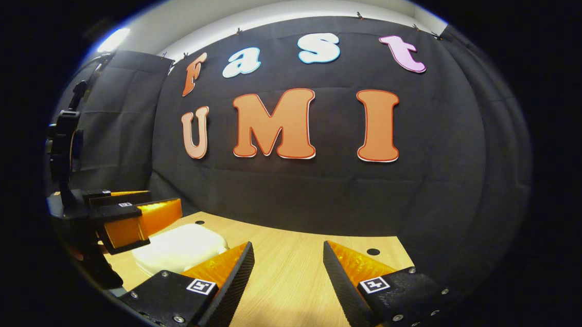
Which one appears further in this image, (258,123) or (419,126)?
(258,123)

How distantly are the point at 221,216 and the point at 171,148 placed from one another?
582 millimetres

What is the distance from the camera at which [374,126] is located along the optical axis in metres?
0.496

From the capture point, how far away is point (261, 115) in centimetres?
61.4

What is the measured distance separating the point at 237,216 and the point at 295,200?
32.7 centimetres

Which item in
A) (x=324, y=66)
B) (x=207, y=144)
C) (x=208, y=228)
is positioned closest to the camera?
(x=324, y=66)

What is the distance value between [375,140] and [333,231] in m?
0.431

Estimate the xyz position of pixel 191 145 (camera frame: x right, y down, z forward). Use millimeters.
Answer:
(-534, -120, 769)

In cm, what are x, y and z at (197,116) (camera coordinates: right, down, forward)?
(-48.1, -28.2, 72.8)

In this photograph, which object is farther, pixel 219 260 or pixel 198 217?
pixel 198 217

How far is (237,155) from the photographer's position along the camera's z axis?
67.2 centimetres

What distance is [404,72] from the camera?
16.38 inches

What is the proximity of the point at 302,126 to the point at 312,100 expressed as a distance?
0.115 metres

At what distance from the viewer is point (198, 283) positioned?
58 mm

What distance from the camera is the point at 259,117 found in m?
0.617

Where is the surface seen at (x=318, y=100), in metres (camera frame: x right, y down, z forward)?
(0.097, -0.254, 0.542)

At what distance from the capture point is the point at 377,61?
44.6cm

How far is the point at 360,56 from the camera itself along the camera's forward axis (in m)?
0.463

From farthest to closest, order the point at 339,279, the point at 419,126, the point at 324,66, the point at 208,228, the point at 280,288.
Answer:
the point at 208,228
the point at 324,66
the point at 419,126
the point at 280,288
the point at 339,279

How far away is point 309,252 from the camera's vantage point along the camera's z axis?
1.637 ft

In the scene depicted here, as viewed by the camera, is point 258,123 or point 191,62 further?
point 191,62

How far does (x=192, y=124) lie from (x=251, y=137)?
1.341ft

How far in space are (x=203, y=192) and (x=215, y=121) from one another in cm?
42.3
